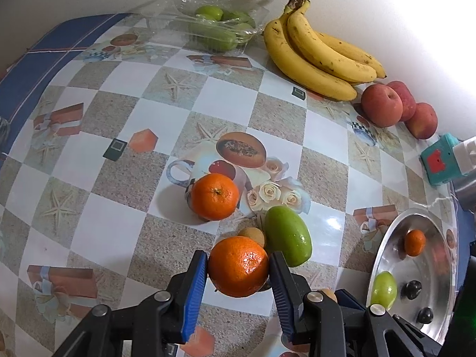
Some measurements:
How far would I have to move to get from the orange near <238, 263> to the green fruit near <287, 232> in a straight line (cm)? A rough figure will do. approx. 7 centimeters
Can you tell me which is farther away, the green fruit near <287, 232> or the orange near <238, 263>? the green fruit
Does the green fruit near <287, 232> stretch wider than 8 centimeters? no
